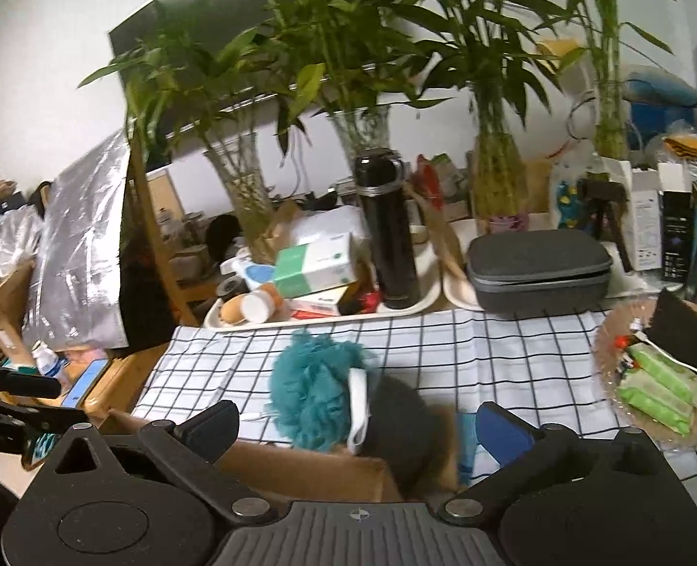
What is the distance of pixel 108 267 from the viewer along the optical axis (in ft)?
2.19

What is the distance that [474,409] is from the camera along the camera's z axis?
36.5cm

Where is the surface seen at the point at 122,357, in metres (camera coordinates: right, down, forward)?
(-0.510, 0.156, 0.693)

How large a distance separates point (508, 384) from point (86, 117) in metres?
1.68

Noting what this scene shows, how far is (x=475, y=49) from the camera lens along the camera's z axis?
45.1cm

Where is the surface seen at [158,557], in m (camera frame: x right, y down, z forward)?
(-0.029, 0.039, 0.036)

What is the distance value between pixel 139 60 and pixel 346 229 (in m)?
0.50

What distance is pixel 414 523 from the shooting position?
0.05 metres

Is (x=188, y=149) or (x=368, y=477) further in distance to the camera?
(x=188, y=149)

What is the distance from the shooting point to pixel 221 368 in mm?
544

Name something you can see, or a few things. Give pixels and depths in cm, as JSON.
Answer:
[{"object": "teal loofah", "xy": [316, 392], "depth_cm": 33.7}, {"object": "cardboard box", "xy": [311, 469], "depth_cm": 19.2}]

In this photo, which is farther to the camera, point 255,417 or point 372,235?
point 372,235

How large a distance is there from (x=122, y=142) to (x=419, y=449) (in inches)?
35.13

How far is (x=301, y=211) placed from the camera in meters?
0.77

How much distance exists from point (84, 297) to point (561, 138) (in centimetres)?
133.4

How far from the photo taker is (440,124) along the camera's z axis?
991 millimetres

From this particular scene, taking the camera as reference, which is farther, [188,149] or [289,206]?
[188,149]

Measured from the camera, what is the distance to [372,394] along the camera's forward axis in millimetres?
336
